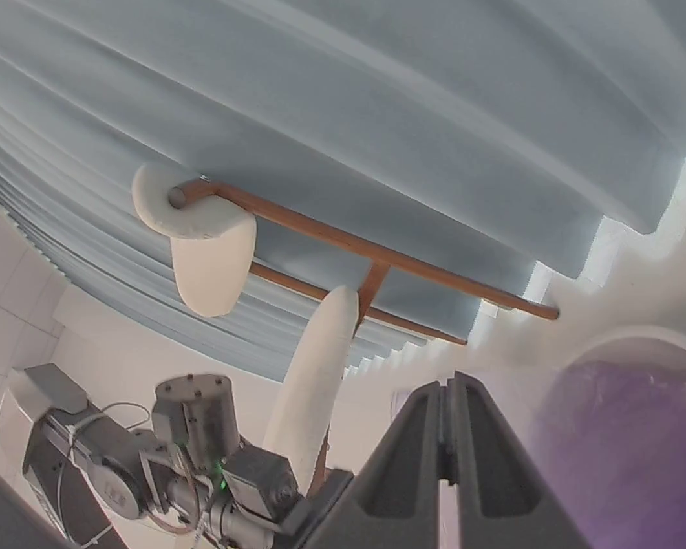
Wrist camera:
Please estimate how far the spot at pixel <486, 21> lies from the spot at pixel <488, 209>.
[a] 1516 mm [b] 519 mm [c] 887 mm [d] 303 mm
[d] 303 mm
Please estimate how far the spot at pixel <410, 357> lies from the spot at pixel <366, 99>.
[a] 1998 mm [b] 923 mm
[b] 923 mm
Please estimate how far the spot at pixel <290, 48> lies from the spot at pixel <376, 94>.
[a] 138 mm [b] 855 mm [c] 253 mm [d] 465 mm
[a] 138 mm
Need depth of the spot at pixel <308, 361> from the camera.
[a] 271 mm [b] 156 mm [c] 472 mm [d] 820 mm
[c] 472 mm
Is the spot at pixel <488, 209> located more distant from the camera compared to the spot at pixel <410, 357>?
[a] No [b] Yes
[a] No
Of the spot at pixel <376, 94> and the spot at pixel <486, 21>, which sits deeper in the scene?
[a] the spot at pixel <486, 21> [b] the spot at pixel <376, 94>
[b] the spot at pixel <376, 94>
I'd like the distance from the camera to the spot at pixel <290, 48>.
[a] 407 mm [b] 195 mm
[a] 407 mm
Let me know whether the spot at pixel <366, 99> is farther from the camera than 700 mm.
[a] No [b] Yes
[a] No
